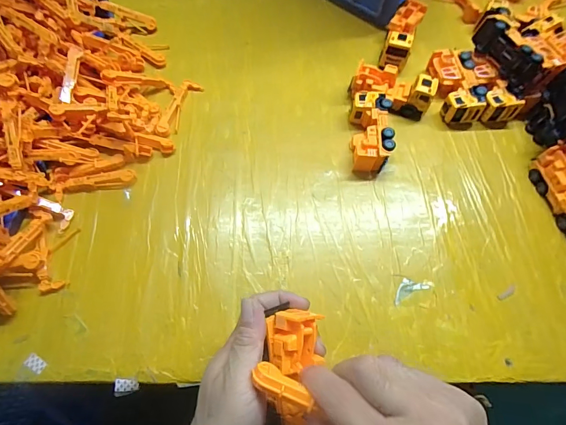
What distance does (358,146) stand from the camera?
0.44 metres

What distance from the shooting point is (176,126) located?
1.500 feet

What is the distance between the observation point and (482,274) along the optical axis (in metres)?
0.40

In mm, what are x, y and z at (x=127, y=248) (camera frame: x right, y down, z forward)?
(-182, 42, 385)

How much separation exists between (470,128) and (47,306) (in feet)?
1.86

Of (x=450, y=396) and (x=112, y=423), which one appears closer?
(x=450, y=396)

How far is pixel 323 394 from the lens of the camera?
217 mm

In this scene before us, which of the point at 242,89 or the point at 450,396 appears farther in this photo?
the point at 242,89

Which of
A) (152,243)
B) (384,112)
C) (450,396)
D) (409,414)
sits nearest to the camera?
(409,414)

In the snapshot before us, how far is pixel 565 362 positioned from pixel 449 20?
1.658 feet

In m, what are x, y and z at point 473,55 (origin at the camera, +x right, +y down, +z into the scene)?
(0.252, -0.209, 0.492)

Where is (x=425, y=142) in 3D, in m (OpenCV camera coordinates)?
(0.183, -0.091, 0.473)

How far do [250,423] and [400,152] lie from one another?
0.36 meters

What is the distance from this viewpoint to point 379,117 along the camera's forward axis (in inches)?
17.28

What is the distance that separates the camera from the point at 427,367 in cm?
35.7

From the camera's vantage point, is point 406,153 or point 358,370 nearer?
point 358,370

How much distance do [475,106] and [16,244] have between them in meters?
0.56

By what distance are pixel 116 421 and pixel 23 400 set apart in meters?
0.53

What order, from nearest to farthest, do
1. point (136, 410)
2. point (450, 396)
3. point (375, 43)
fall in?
point (450, 396), point (136, 410), point (375, 43)

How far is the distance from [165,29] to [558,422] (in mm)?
1370

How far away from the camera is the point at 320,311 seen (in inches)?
14.54

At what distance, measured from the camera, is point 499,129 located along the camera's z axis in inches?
19.28

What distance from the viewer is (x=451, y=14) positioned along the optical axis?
59.3 cm
